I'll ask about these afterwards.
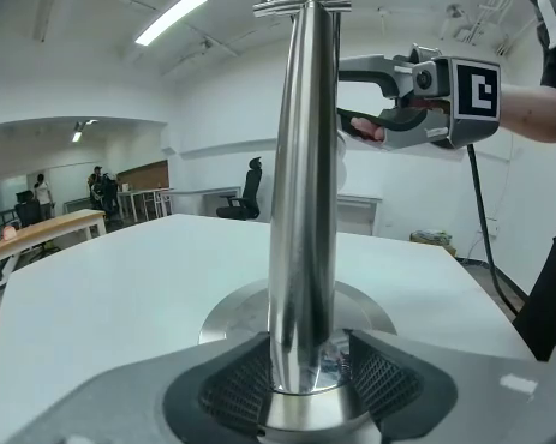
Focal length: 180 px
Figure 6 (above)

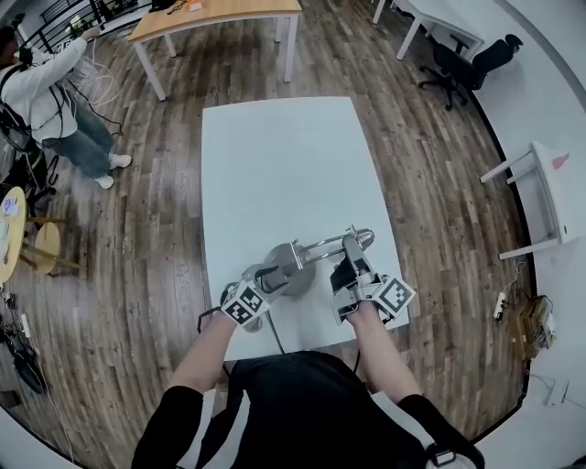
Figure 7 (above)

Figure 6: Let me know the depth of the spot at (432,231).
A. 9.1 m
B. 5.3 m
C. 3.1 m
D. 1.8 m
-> D.
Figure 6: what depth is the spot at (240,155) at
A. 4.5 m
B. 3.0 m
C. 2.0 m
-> B.
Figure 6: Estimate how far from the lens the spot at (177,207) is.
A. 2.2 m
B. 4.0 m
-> B.
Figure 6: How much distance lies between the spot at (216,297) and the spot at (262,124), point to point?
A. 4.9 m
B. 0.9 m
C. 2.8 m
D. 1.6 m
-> C.
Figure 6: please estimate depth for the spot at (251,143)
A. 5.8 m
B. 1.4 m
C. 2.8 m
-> C.
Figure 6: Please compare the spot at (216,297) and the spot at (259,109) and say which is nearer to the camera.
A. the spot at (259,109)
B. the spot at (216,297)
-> B.
